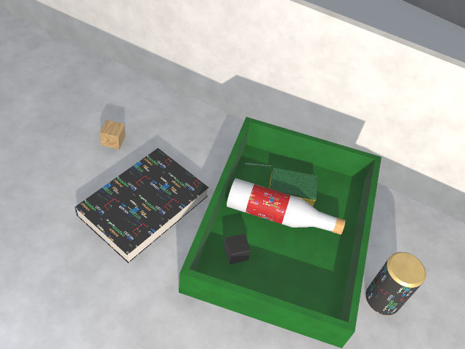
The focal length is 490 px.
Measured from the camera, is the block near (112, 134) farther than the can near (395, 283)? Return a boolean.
true
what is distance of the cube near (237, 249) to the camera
90.4 cm
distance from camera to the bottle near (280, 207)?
95.3 cm
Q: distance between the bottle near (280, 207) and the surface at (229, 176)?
12.2 cm
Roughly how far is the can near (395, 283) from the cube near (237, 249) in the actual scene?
27.9 cm
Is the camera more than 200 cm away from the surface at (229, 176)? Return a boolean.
false
